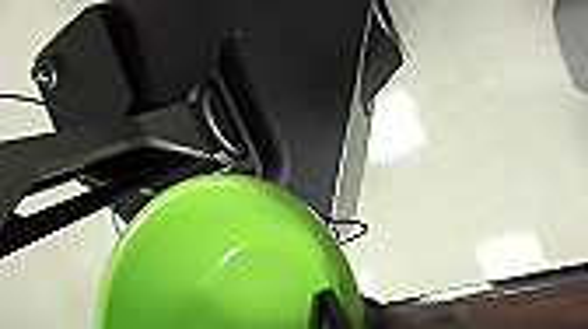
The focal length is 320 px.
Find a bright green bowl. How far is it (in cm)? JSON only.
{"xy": [218, 264], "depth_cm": 20.2}
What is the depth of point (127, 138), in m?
0.343
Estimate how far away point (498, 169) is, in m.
0.691
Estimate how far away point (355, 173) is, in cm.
51.6
